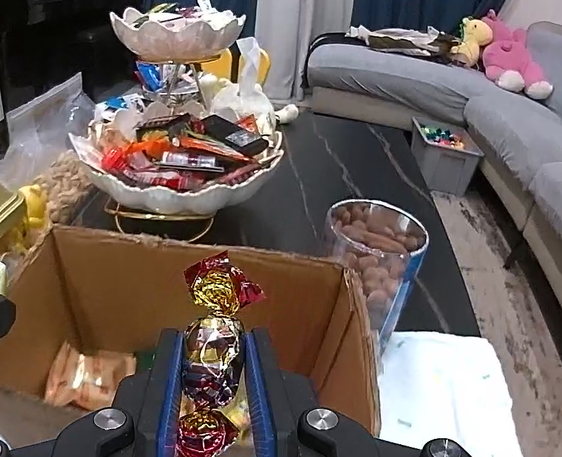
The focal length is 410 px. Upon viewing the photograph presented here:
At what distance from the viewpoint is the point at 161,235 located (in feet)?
1.766

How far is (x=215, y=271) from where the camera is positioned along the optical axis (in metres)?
0.128

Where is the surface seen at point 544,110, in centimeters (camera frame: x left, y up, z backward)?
(-132.5, 56.6, -168.2)

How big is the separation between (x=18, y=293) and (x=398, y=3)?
8.598ft

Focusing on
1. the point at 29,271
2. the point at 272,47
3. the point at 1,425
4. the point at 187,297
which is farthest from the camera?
the point at 272,47

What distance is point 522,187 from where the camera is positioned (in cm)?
117.5

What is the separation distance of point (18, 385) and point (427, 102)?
6.025 feet

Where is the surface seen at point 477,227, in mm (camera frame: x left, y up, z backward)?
(-762, 4, -1470)

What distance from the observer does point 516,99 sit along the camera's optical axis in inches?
66.09

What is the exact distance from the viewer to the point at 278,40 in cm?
232.5

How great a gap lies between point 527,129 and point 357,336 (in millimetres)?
1375

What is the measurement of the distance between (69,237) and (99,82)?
190.4cm

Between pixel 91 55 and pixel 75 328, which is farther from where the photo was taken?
pixel 91 55

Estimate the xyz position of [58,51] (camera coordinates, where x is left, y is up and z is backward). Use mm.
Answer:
(1058, 884, -1676)

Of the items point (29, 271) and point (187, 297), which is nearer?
point (29, 271)

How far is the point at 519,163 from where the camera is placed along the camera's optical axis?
3.899 ft

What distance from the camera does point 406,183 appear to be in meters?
0.766

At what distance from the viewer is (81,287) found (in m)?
0.311

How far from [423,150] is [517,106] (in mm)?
506

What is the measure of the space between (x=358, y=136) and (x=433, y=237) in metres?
0.397

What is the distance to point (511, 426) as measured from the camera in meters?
0.347

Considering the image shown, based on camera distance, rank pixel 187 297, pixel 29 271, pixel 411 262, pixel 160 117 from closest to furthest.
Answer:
pixel 29 271
pixel 187 297
pixel 411 262
pixel 160 117
